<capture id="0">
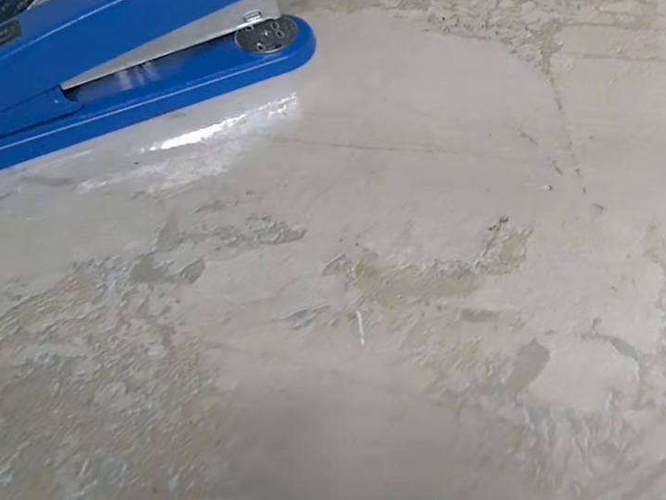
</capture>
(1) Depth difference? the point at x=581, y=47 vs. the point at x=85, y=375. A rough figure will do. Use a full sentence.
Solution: The distance from the camera to the point at x=581, y=47 minus the distance to the point at x=85, y=375 comes out to 6 cm.
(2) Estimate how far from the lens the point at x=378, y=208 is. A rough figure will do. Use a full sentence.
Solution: Seen from the camera, the point at x=378, y=208 lies at a depth of 24 cm.
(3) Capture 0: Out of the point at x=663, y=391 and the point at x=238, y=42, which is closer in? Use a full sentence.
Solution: Comparing the point at x=663, y=391 and the point at x=238, y=42, the smaller distance from the camera belongs to the point at x=663, y=391.
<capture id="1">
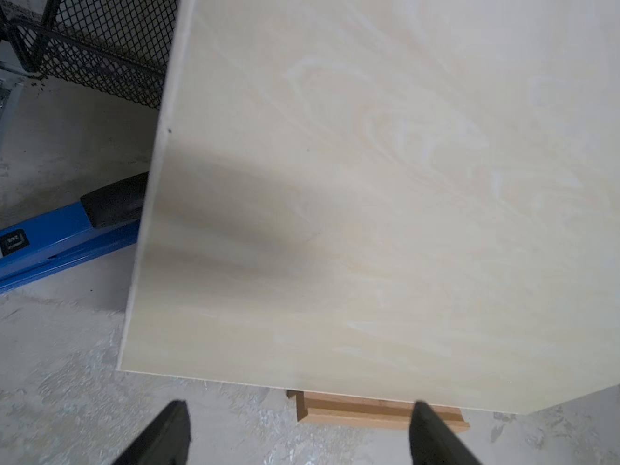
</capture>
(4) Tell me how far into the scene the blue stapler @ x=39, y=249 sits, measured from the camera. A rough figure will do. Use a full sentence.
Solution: The blue stapler @ x=39, y=249 appears at a camera distance of 21 cm.
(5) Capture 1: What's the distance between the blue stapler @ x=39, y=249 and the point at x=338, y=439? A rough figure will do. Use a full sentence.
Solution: Taking depth into account, the blue stapler @ x=39, y=249 and the point at x=338, y=439 are 30 cm apart.
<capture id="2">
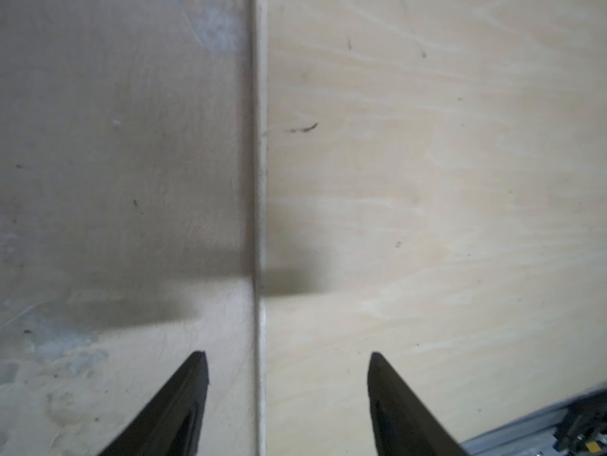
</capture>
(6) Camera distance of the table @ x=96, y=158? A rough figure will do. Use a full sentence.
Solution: The z-distance from the camera to the table @ x=96, y=158 is 8 cm.
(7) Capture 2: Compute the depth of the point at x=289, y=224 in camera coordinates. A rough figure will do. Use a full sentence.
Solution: Along the camera's viewing axis, the point at x=289, y=224 is 11 cm out.
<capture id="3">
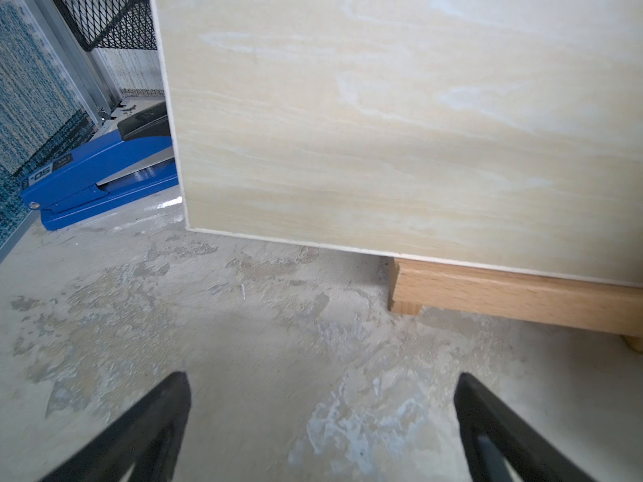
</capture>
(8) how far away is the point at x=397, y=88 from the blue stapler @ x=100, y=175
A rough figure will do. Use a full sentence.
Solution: The real-world distance between the blue stapler @ x=100, y=175 and the point at x=397, y=88 is approximately 24 cm.
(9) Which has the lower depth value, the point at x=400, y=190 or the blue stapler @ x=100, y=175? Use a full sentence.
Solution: For the point at x=400, y=190 versus the blue stapler @ x=100, y=175, closer to the camera is the point at x=400, y=190.
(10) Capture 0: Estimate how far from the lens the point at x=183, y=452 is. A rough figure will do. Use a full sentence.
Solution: From the lens, the point at x=183, y=452 is about 20 cm away.
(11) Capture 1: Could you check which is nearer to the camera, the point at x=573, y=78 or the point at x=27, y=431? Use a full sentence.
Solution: When the point at x=573, y=78 and the point at x=27, y=431 are compared by distance to the camera, the closer is the point at x=573, y=78.
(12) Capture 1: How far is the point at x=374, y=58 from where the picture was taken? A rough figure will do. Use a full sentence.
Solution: Measured from the camera, the point at x=374, y=58 is 9 cm away.
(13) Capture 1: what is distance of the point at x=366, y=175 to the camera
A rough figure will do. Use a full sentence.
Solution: Measured from the camera, the point at x=366, y=175 is 12 cm away.
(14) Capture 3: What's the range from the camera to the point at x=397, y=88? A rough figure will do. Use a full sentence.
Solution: The point at x=397, y=88 lies at roughly 12 cm from the camera.
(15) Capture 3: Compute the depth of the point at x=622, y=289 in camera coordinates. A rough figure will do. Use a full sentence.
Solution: The point at x=622, y=289 has a depth from the camera of 14 cm.
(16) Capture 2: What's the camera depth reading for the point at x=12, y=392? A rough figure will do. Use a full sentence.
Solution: The distance between the lens and the point at x=12, y=392 is 10 cm.
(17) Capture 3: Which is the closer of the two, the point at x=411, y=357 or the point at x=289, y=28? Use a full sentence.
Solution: Of the point at x=411, y=357 and the point at x=289, y=28, the one in front from the camera's view is the point at x=289, y=28.
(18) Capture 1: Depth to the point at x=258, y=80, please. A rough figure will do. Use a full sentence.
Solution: The camera sees the point at x=258, y=80 at a depth of 9 cm.
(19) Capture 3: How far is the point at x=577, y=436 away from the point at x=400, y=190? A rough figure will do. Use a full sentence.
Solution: The straight-line distance between the point at x=577, y=436 and the point at x=400, y=190 is 16 cm.
